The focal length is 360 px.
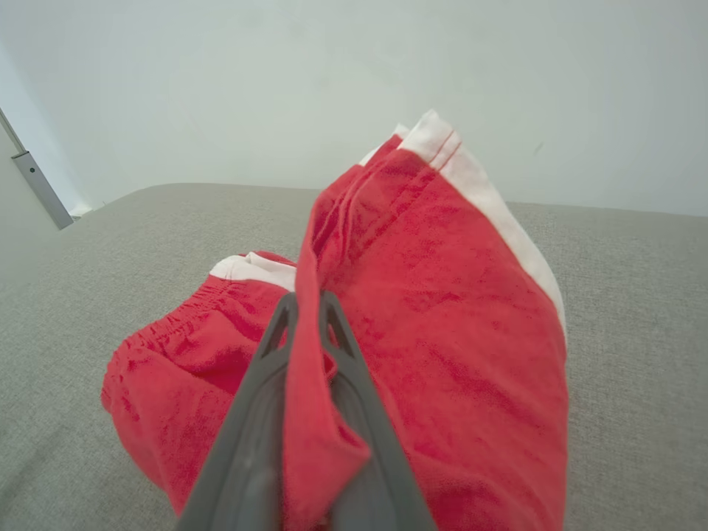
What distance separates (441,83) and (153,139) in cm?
60.2

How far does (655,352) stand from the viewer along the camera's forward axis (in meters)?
0.178

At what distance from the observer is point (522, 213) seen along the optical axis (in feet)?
1.053

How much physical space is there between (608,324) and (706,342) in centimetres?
4.1

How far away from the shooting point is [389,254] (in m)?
0.143

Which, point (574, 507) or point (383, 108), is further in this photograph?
point (383, 108)

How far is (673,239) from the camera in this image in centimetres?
25.7

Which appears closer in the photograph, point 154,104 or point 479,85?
point 479,85

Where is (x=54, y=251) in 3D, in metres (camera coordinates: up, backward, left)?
(0.019, -0.406, 0.365)

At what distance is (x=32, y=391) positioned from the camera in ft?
0.720

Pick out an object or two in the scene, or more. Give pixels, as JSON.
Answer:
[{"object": "red cloth", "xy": [439, 310]}]

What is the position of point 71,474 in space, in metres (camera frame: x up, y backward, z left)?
(-0.112, -0.168, 0.151)

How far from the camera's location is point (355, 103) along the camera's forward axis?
1.785ft

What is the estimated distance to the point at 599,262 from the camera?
0.242m

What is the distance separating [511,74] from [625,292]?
0.336 m

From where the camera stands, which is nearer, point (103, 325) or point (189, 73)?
point (103, 325)

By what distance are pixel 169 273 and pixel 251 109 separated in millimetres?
417

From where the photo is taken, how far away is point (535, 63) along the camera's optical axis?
43.4cm
